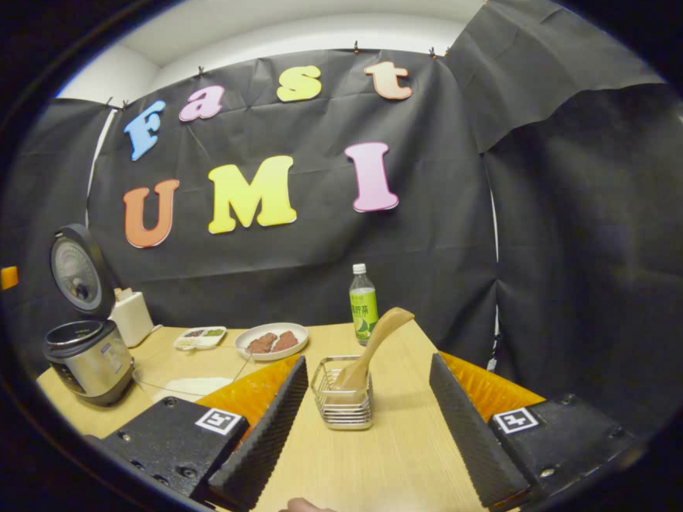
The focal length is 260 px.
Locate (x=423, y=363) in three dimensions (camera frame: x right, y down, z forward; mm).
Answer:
(162, 245, 436)

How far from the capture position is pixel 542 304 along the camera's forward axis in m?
0.606

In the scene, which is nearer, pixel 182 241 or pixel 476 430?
pixel 476 430

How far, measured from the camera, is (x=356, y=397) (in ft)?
0.906

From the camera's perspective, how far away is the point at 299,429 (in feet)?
0.941

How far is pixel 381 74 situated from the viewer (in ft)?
2.872

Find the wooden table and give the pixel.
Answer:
(405, 474)

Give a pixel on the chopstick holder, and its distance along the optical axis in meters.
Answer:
(342, 402), 0.280 meters

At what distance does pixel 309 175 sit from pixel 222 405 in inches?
36.43

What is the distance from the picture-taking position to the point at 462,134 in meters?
0.820

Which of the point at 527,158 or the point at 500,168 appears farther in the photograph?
the point at 500,168

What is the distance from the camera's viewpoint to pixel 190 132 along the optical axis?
2.760 feet

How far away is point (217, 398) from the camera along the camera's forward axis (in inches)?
3.44

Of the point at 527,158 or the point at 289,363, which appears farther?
the point at 527,158

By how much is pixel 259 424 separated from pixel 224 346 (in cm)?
65.4

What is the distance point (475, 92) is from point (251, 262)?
3.943 feet

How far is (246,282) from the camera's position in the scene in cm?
88.4

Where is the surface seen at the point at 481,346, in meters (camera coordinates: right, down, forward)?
(0.587, 0.440, 0.867)

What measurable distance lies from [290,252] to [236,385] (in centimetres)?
80.7
